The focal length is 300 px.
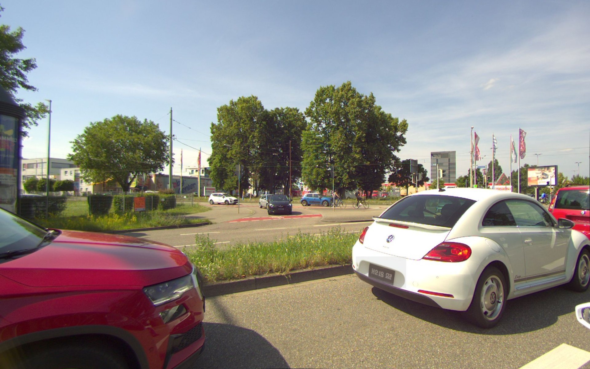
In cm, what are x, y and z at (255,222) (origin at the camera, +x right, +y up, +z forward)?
(-210, -172, 1524)

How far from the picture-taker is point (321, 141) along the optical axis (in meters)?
60.5

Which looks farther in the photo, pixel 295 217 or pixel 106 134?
pixel 106 134

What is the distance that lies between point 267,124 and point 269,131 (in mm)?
1469

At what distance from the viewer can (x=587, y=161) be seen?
4946cm

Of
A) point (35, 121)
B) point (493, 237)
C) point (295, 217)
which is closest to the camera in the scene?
point (493, 237)

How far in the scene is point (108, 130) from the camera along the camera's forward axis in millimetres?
74959

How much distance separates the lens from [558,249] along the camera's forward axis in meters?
4.34

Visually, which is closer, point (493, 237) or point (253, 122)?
point (493, 237)

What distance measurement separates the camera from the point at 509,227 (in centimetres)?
372

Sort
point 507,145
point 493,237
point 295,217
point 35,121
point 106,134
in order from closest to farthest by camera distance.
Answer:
point 493,237 → point 295,217 → point 35,121 → point 507,145 → point 106,134

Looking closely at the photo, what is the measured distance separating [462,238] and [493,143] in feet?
205

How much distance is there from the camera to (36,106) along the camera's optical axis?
2137 centimetres

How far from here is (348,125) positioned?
54719 mm

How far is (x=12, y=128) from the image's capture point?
10.6m

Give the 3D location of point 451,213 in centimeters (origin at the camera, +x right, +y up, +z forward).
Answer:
(173, -29, 338)

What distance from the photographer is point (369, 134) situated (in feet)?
200

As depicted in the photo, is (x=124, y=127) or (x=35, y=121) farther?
(x=124, y=127)

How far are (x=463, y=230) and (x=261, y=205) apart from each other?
2832 centimetres

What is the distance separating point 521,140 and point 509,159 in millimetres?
6391

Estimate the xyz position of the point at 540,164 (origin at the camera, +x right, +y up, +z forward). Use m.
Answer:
(35.63, 3.15, 44.25)

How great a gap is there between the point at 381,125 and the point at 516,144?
75.2 ft

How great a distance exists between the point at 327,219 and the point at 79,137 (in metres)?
77.4
